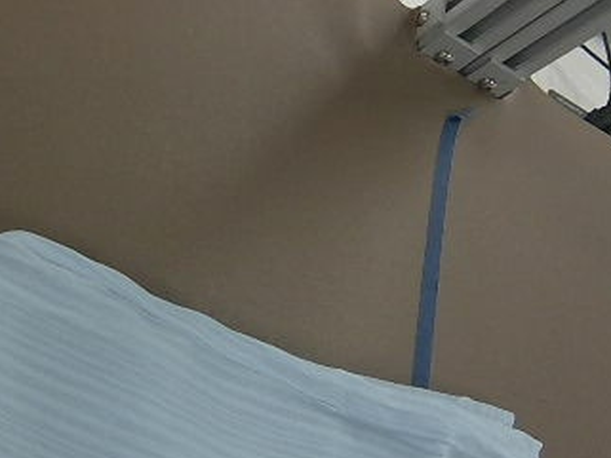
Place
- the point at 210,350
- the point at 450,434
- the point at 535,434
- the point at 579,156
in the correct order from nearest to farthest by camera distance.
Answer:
1. the point at 210,350
2. the point at 450,434
3. the point at 535,434
4. the point at 579,156

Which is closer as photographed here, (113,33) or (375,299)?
(113,33)

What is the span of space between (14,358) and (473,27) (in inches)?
11.77

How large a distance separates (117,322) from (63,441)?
49 mm

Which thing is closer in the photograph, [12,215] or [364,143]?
[12,215]

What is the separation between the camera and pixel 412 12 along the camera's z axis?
50.5cm

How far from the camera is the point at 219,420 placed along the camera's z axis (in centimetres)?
35.6

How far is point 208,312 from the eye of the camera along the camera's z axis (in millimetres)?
371

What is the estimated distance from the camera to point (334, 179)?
1.426 feet

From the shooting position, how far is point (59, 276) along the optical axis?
0.33 metres

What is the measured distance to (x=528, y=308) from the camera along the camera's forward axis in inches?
18.95

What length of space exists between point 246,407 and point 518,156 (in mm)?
243

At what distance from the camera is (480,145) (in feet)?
1.66

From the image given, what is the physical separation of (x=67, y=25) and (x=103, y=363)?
0.15 meters

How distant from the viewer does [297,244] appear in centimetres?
41.0

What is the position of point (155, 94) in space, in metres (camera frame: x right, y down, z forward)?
(-0.068, -0.061, 0.392)

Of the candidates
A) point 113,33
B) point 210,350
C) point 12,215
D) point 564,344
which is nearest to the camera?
point 12,215

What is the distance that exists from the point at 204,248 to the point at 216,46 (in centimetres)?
10.5

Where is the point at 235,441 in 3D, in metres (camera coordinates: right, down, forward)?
(-0.028, 0.084, 0.357)

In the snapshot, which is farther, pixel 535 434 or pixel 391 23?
pixel 391 23

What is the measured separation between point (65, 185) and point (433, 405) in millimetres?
197

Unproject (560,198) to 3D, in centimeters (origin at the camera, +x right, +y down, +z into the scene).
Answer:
(14.7, -1.8, 53.0)

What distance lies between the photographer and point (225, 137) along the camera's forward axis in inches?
16.01
